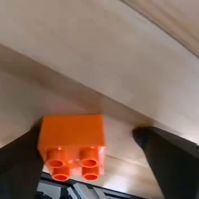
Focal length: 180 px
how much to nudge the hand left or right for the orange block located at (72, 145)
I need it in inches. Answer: 0.5 to the left
